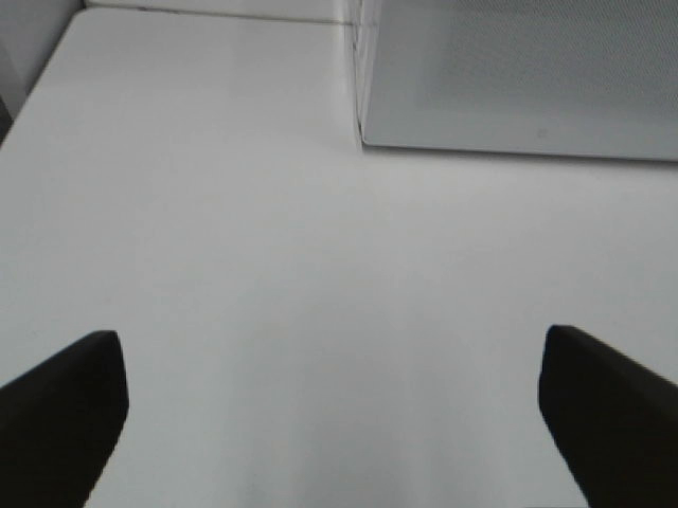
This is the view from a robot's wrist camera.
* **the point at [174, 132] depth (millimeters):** 525
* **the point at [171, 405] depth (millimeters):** 355
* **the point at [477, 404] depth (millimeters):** 368
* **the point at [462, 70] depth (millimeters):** 445
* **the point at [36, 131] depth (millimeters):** 514
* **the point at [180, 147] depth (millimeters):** 512
